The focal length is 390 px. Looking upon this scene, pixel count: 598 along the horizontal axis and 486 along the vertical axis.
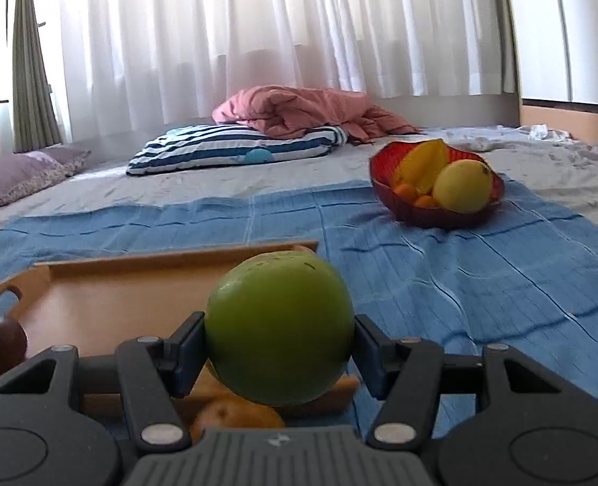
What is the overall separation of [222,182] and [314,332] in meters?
0.905

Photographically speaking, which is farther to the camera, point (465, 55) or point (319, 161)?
point (465, 55)

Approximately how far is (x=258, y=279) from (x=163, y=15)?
180.6 cm

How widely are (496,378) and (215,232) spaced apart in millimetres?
531

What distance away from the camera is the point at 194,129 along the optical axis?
1.347 meters

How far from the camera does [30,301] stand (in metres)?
0.383

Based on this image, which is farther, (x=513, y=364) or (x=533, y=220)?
(x=533, y=220)

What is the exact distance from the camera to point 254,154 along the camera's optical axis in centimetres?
117.1

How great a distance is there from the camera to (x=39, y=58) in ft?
4.605

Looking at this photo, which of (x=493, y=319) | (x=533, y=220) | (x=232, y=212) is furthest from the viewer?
(x=232, y=212)

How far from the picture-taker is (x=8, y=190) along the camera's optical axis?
1115mm

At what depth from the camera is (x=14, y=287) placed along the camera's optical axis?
1.237 feet

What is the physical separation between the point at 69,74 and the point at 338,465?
79.62 inches

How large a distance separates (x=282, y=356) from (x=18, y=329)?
282 millimetres

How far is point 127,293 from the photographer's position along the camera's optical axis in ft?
1.321

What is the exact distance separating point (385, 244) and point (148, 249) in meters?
0.319

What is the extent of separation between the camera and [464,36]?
5.149ft

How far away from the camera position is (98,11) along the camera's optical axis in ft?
4.757

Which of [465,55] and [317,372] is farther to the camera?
[465,55]

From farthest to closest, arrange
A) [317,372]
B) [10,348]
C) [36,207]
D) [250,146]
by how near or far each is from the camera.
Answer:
[250,146], [36,207], [10,348], [317,372]

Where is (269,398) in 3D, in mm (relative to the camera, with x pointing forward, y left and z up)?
(120, 9, -49)

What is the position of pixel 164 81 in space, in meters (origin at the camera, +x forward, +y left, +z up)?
(1.610, 0.596, 0.719)

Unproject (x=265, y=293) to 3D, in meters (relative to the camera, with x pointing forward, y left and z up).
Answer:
(0.116, 0.010, -0.015)
